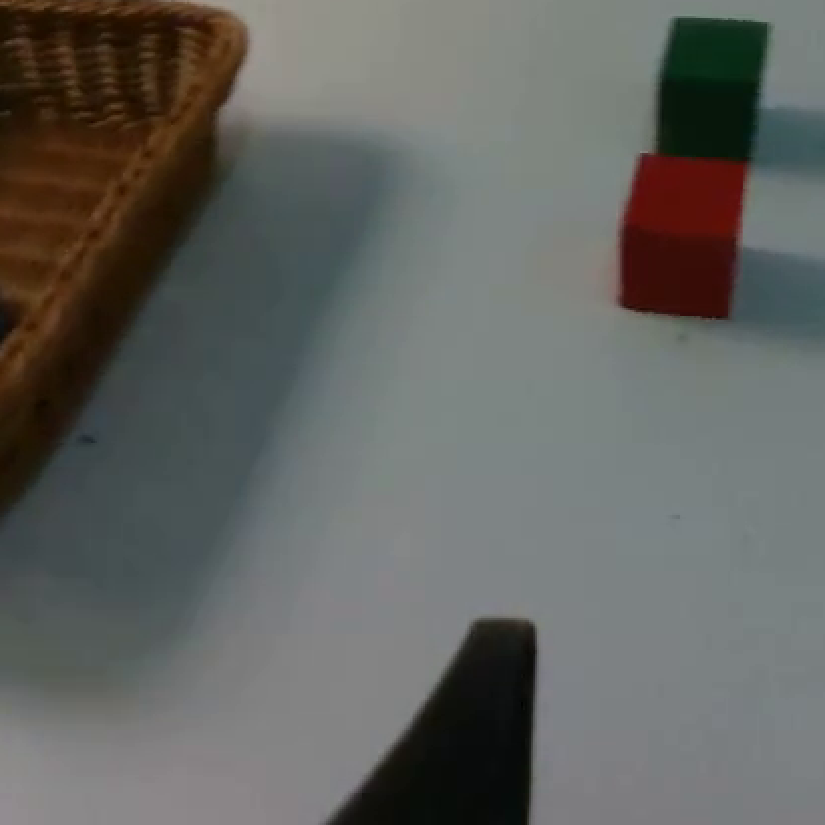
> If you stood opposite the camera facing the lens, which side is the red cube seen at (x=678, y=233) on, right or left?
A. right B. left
B.
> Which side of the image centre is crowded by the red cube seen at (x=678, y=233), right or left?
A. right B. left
A.
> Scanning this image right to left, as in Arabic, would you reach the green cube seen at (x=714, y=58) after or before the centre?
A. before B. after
A.
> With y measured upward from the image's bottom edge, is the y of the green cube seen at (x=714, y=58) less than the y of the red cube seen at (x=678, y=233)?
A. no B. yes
A.
